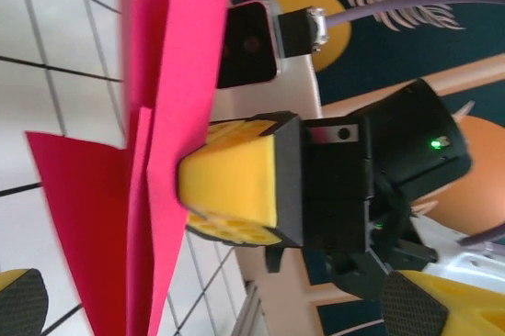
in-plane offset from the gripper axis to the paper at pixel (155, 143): 0.7 inches left, 1.0 inches up.
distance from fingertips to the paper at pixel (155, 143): 1.8 inches.
